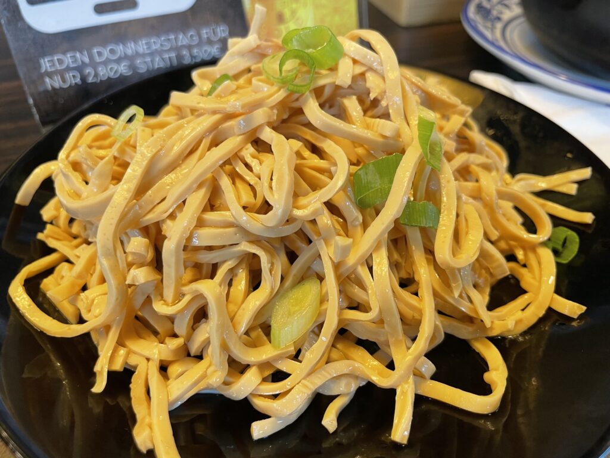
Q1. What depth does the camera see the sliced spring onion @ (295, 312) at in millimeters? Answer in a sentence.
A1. The sliced spring onion @ (295, 312) has a depth from the camera of 198 mm.

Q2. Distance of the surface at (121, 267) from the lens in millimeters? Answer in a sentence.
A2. From the look of it, the surface at (121, 267) is 202 mm from the camera.

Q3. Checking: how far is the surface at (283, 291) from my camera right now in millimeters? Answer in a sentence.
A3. The range from the camera to the surface at (283, 291) is 206 mm.

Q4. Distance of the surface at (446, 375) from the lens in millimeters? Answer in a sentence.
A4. The surface at (446, 375) appears at a camera distance of 205 mm.

